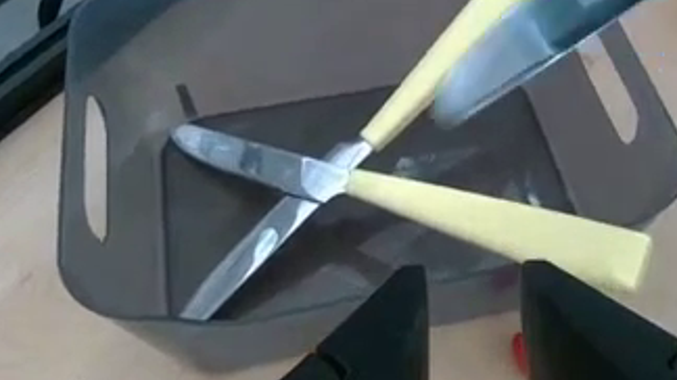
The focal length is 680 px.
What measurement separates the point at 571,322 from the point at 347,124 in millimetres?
242

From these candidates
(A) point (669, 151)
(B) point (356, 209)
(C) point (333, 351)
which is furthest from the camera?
(B) point (356, 209)

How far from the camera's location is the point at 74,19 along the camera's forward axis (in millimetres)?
246

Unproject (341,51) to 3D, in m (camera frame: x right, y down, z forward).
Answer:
(0.002, -0.063, 0.306)

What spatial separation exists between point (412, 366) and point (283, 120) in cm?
25.4

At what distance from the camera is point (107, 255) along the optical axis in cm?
23.2

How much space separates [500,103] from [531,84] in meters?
0.017

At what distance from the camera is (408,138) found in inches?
12.29

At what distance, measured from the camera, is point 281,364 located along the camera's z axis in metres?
0.264

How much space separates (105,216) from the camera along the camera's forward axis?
9.47 inches

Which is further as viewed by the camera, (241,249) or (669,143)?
(241,249)

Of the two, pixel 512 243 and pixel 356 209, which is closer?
pixel 512 243

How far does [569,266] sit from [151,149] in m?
0.192

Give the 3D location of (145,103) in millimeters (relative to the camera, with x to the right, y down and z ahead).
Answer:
(-82, -38, 299)

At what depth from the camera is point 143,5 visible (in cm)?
26.4

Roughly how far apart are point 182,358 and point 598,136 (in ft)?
0.589

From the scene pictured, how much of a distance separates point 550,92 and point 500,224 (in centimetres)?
10.8

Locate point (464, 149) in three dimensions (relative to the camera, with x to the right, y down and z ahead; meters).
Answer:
(0.059, -0.019, 0.308)

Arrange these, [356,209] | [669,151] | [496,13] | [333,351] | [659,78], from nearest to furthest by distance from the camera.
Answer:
[333,351]
[669,151]
[496,13]
[356,209]
[659,78]

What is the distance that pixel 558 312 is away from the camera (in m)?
0.084

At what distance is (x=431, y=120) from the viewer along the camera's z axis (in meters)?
0.317

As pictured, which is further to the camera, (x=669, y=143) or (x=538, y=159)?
(x=538, y=159)

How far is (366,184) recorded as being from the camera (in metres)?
0.248
